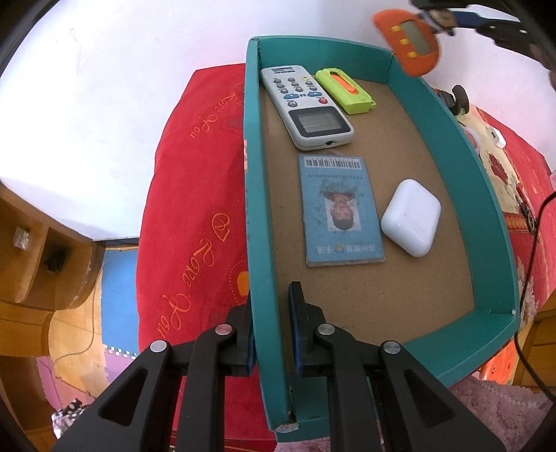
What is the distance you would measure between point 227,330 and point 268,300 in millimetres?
21

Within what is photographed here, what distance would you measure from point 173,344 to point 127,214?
68.8 centimetres

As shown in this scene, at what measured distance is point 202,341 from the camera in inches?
2.73

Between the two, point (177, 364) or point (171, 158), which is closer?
point (177, 364)

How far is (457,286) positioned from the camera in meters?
0.126

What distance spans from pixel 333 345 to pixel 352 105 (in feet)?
0.647

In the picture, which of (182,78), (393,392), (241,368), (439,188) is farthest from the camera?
(182,78)

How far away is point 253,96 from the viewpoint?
11.5 centimetres

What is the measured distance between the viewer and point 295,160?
15.9cm

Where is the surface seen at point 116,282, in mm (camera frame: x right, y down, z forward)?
(-879, 266, 898)

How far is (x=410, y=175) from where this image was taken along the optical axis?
0.519 feet

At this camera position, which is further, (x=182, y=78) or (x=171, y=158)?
(x=182, y=78)

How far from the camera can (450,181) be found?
147 mm

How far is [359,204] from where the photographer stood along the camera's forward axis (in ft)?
0.475

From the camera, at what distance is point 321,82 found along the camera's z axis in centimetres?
18.3

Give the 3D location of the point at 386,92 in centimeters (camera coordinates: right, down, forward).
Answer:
(13.8, -17.9, 20.0)

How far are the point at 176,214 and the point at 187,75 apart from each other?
9.18 inches

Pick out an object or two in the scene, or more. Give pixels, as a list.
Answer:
- orange digital timer [410, 42]
- teal box [493, 216]
